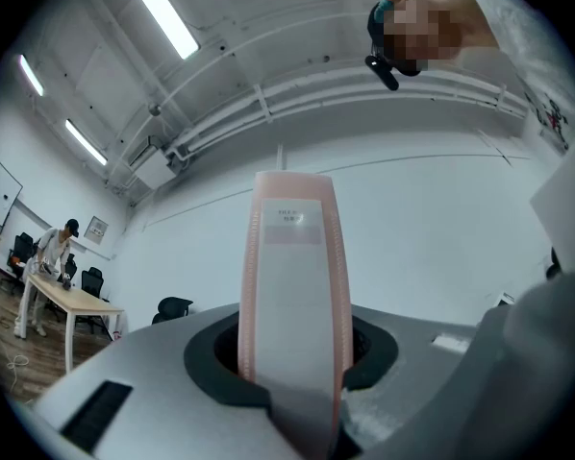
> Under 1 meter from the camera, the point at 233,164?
no
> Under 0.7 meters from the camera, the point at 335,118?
no
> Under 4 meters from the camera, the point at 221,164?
yes
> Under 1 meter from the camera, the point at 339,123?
no
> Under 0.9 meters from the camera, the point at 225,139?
no
